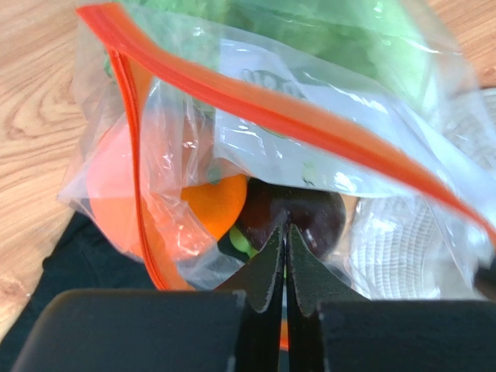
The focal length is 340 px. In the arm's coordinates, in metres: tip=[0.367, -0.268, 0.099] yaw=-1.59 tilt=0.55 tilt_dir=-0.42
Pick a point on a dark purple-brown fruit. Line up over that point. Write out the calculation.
Dark purple-brown fruit: pixel (307, 208)
Where the gripper would land: (277, 213)
Offset right in the picture ≈ 0.015 m
Offset up in the picture ≈ 0.002 m
Picture right, in the arm's axes = (cos(yaw), sin(yaw)) = (cos(-1.59), sin(-1.59)) = (-0.019, -1.000)
Picture up, in the arm's axes = (-sin(yaw), cos(yaw)) = (1.000, -0.019)
Move = offset right × picture right + offset up × picture up = 0.015 × (-0.019, -1.000) + 0.002 × (1.000, -0.019) = (0.002, -0.015) m
Target = tip + move = (0.367, -0.268) + (0.002, -0.015) = (0.369, -0.283) m
Length of the move = √(0.002² + (-0.015)²) = 0.015 m
Already lined up (within 0.02 m)? 0.015 < 0.02, so yes
